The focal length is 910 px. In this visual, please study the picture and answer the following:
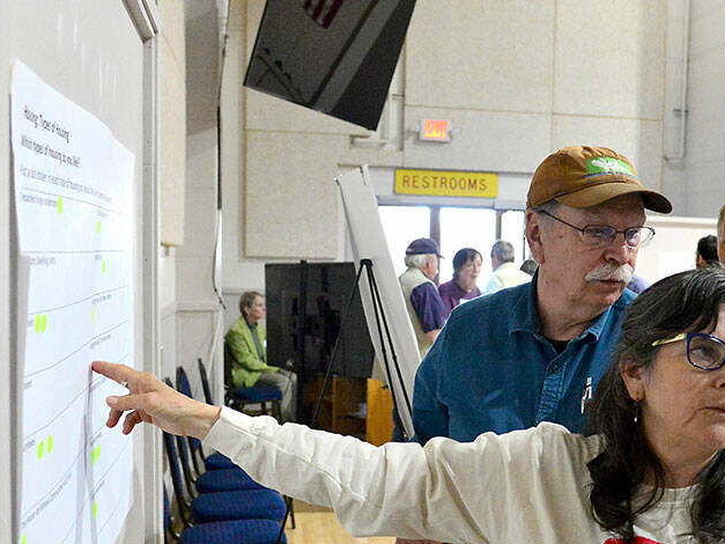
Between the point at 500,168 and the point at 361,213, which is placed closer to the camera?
the point at 361,213

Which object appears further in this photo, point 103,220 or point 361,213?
point 361,213

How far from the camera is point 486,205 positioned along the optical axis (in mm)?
9007

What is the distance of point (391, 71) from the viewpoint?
6386mm

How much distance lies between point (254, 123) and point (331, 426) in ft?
11.0

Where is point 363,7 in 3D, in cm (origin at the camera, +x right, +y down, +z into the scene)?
(3, -170, 612)

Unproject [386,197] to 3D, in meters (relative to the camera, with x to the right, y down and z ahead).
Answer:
(0.26, -0.71, 8.94)

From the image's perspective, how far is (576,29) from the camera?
9.05 metres

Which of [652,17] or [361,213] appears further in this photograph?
[652,17]

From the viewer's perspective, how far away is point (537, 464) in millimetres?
1473

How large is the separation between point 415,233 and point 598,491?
25.2 ft

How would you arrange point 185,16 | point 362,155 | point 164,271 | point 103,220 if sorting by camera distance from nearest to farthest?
1. point 103,220
2. point 164,271
3. point 185,16
4. point 362,155

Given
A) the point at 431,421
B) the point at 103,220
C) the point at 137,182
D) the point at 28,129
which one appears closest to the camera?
the point at 28,129

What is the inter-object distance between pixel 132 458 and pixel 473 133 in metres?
7.54

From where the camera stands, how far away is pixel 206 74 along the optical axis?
7.00m

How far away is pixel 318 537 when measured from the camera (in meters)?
5.51

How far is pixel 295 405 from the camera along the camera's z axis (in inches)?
289

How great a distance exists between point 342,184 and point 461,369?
85 cm

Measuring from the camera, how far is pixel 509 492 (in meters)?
1.45

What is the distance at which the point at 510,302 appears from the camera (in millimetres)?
2108

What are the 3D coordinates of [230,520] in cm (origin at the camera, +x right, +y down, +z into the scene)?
(-52, 99, 368)

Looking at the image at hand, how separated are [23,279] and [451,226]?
826 cm

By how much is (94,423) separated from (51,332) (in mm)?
338
